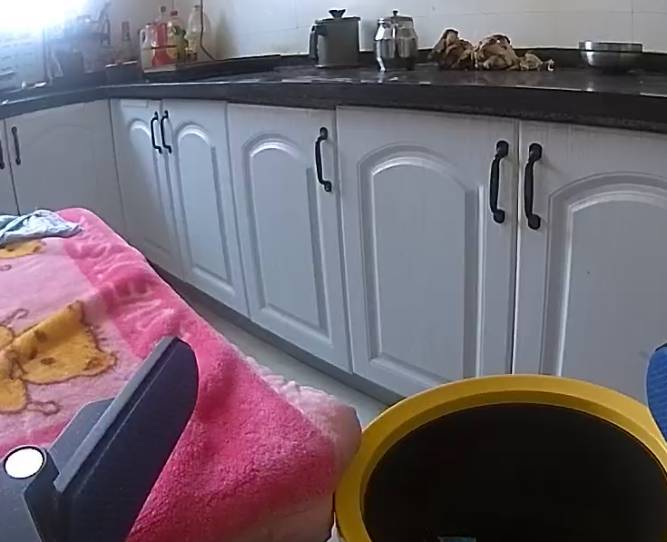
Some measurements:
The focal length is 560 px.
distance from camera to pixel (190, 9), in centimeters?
Approx. 224 cm
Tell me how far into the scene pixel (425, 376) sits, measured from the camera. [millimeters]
Approx. 1085 mm
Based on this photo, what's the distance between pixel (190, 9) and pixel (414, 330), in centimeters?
Approx. 191 cm
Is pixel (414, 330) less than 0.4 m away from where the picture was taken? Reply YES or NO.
NO
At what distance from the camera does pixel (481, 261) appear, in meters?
Approx. 0.89 m
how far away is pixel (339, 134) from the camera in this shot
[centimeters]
Approx. 104 cm
